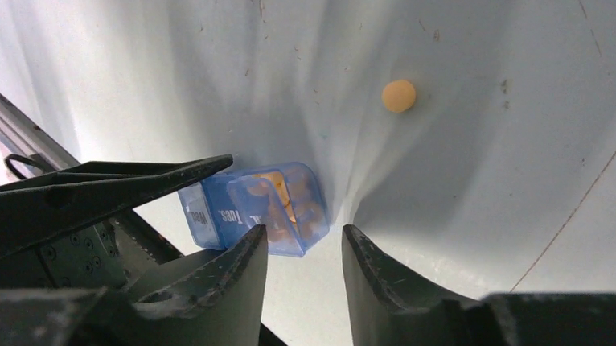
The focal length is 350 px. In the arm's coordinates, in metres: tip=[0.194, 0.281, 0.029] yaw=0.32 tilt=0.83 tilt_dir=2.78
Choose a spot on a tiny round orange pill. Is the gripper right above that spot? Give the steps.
Tiny round orange pill: pixel (399, 95)
Spot straight below the gripper: (304, 231)
Offset right in the image ≈ 0.033 m
Offset up in the image ≈ 0.060 m
Image right, in the arm's axes = (cos(yaw), sin(yaw)) = (cos(0.32), sin(0.32)) = (0.949, 0.315)
Image up, in the arm's axes = (-sin(yaw), cos(yaw)) = (-0.315, 0.949)
Move = offset right × image right + offset up × image up = 0.033 × (0.949, 0.315) + 0.060 × (-0.315, 0.949) = (0.012, 0.067) m
Target = tip + move = (0.194, 0.281) + (0.012, 0.067) = (0.206, 0.348) m
Length of the move = √(0.012² + 0.067²) = 0.068 m
Lined up (within 0.02 m)? 0.068 ≥ 0.02, so no
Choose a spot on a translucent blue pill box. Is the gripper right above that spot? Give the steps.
Translucent blue pill box: pixel (268, 195)
Spot straight below the gripper: (304, 231)
Offset right in the image ≈ -0.014 m
Offset up in the image ≈ 0.015 m
Image right, in the arm's axes = (cos(yaw), sin(yaw)) = (cos(0.32), sin(0.32)) = (0.949, 0.315)
Image up, in the arm's axes = (-sin(yaw), cos(yaw)) = (-0.315, 0.949)
Move = offset right × image right + offset up × image up = -0.014 × (0.949, 0.315) + 0.015 × (-0.315, 0.949) = (-0.018, 0.010) m
Target = tip + move = (0.194, 0.281) + (-0.018, 0.010) = (0.176, 0.291) m
Length of the move = √((-0.018)² + 0.010²) = 0.021 m
Lined up (within 0.02 m)? 0.021 ≥ 0.02, so no
